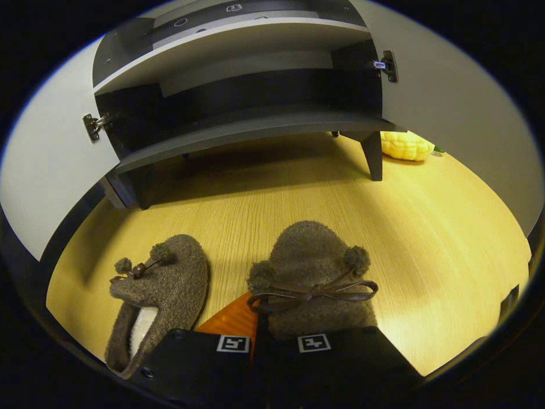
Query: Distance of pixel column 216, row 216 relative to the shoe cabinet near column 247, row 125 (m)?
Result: Somewhere around 0.167 m.
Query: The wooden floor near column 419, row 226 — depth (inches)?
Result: That's 7.9 in.
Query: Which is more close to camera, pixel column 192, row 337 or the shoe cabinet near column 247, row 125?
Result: The nearer one is pixel column 192, row 337.
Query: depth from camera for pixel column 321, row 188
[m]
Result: The camera is 0.303 m from pixel column 321, row 188.
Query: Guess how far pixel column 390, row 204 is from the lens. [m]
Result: I'd say 0.246 m.
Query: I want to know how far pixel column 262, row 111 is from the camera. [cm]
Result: Roughly 34.0 cm from the viewpoint.
